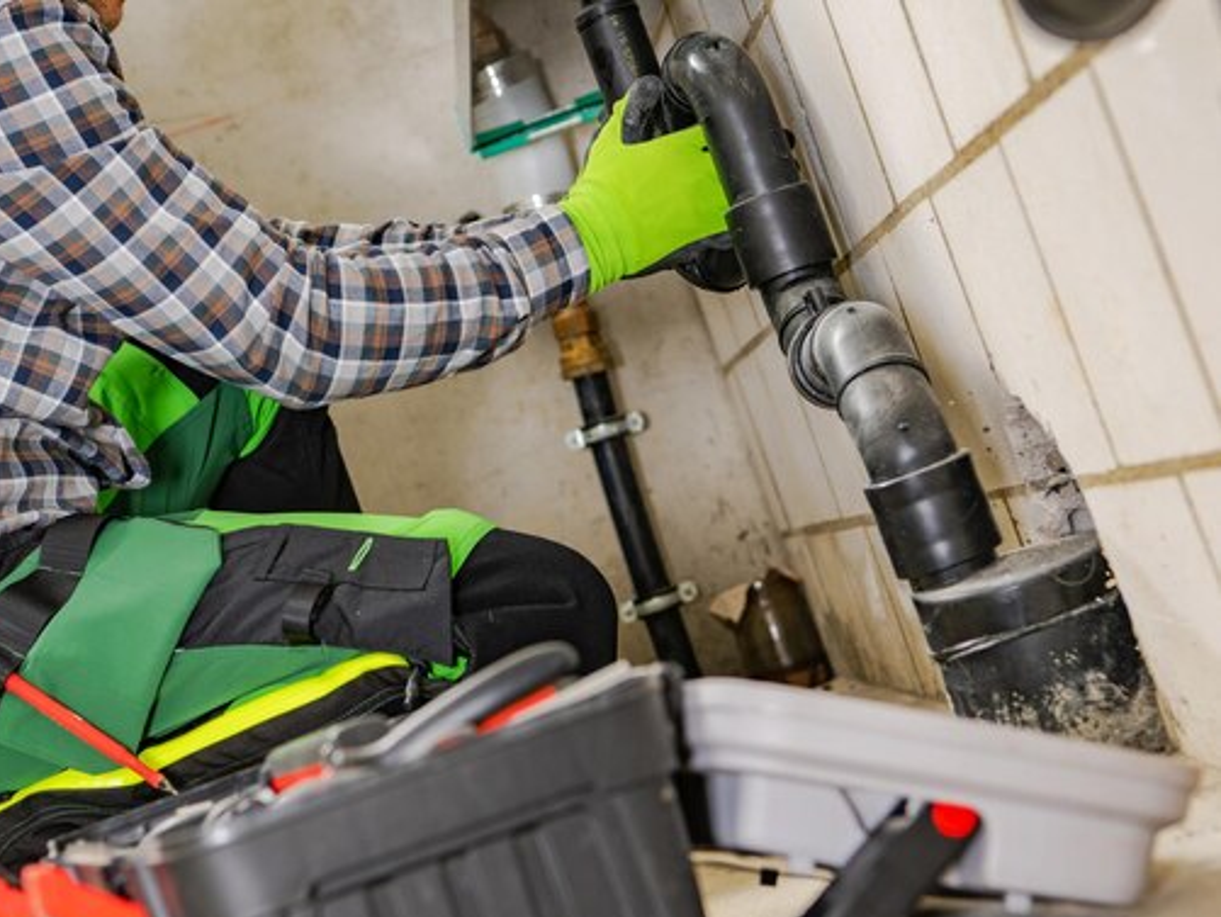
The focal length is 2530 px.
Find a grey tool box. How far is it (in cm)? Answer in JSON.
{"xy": [927, 757], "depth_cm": 144.2}
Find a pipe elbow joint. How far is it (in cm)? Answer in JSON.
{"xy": [850, 351], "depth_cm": 183.9}
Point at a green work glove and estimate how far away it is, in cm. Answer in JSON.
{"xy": [643, 200], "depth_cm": 203.0}
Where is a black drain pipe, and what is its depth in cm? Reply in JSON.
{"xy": [623, 487], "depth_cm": 262.2}
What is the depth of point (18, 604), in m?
1.83
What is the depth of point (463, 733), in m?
1.40
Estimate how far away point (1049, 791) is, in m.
1.44
